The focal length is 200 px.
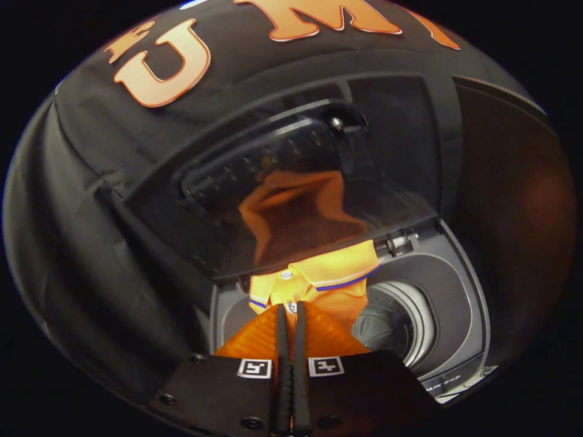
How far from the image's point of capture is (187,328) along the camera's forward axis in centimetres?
43.3

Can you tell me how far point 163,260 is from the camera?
61.7 centimetres

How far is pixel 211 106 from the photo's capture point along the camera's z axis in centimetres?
40.0

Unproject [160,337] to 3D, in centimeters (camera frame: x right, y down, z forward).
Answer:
(-36.1, 37.1, 33.7)

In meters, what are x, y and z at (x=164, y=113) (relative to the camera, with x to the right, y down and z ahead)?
(-0.366, -0.351, 0.388)

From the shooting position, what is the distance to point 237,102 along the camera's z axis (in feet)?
1.308

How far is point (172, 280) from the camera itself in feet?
1.949

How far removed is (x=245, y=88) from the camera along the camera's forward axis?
368mm

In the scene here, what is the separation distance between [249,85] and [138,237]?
66.3 cm

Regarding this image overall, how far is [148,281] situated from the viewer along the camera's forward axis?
0.477 metres

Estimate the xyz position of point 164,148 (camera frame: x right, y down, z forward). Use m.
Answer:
(-0.398, -0.255, 0.481)

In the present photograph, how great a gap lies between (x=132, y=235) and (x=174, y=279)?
0.249m

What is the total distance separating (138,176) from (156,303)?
0.482 meters

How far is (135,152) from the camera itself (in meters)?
0.463

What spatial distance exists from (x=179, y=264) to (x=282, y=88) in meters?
0.779

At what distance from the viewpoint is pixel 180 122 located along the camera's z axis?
16.70 inches

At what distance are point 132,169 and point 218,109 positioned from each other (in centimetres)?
38.4
